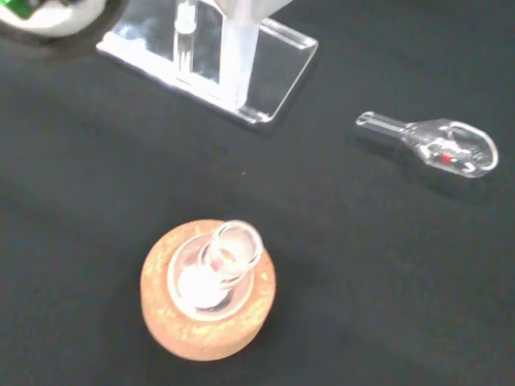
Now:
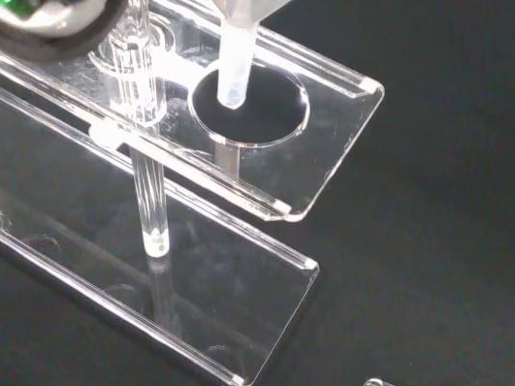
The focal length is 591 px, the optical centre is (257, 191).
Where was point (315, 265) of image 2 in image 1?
[314, 43]
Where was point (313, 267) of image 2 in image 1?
[312, 44]
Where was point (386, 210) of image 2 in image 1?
[364, 8]
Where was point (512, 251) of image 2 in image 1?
[463, 34]
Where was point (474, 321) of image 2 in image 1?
[437, 79]
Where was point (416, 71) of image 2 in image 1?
out of view
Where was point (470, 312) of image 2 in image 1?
[434, 74]
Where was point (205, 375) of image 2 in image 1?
[234, 117]
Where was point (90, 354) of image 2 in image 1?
[141, 104]
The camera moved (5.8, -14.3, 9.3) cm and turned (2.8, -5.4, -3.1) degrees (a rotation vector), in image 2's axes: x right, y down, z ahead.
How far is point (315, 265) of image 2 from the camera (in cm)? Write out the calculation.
In image 1: (314, 43)
Lens distortion: small
Without the rotation = (314, 43) rotated by (-2.8, 5.4, 3.1) degrees = (377, 76)
Parallax in y = 76 - 265 = -189 px
Pixels from centre = 76 - 191 = -115 px
Depth = (focal length · move down - pixels from centre · move ahead) / parallax = (591 · (-14.3) - (-115) · 9.3) / (-189) = (-8451.3 - (-1069.5)) / (-189) = -7381.8 / (-189) = 39.1 cm
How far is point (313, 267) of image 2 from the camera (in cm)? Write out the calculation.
In image 1: (312, 44)
Lens distortion: small
Without the rotation = (312, 44) rotated by (-2.8, 5.4, 3.1) degrees = (375, 77)
Parallax in y = 77 - 267 = -190 px
Pixels from centre = 77 - 191 = -114 px
Depth = (focal length · move down - pixels from centre · move ahead) / parallax = (591 · (-14.3) - (-114) · 9.3) / (-190) = (-8451.3 - (-1060.2)) / (-190) = -7391.1 / (-190) = 38.9 cm
